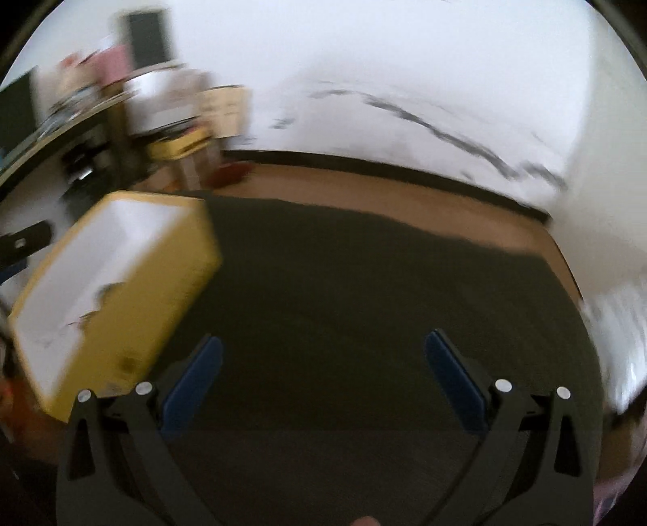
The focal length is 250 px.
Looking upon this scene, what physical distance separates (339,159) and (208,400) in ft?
4.977

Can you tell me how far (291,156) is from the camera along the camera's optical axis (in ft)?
5.022

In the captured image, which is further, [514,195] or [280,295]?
[514,195]

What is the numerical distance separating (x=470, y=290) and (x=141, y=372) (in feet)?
1.508

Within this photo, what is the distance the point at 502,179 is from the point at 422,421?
1634mm

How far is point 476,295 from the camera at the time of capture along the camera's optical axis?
31.7 cm

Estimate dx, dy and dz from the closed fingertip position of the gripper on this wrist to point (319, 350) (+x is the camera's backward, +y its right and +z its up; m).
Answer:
(-0.135, -0.007, -0.057)

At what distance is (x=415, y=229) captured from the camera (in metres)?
0.420

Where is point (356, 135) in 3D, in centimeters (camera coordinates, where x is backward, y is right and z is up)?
(-134.4, 19.2, 78.2)

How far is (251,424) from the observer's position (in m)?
0.201

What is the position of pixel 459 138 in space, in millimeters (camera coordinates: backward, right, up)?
(-1168, 797, 747)

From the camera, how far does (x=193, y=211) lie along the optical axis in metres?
0.273

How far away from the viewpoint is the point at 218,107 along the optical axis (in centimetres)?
119.7

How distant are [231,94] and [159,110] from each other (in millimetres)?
468

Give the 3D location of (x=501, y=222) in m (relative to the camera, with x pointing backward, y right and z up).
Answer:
(-1.246, 1.102, 0.269)

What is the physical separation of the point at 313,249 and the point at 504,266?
0.342m

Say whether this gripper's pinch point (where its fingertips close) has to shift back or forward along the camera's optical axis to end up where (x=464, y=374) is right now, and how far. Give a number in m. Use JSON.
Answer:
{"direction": "back", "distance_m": 0.058}

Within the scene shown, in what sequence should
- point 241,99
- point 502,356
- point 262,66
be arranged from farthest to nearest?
point 241,99 → point 262,66 → point 502,356

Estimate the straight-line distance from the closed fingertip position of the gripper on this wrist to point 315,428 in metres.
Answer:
0.142

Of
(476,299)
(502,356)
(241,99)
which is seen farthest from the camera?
(241,99)

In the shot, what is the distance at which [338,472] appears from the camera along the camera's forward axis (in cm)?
17.0

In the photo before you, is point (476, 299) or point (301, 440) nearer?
point (301, 440)

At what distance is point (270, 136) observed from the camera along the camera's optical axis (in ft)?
4.791

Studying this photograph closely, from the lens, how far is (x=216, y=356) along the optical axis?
0.101 m

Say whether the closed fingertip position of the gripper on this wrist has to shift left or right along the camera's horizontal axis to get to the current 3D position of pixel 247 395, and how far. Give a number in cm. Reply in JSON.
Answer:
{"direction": "left", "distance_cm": 8.1}

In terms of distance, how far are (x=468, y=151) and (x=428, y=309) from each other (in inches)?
54.29

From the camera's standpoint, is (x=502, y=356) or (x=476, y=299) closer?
(x=502, y=356)
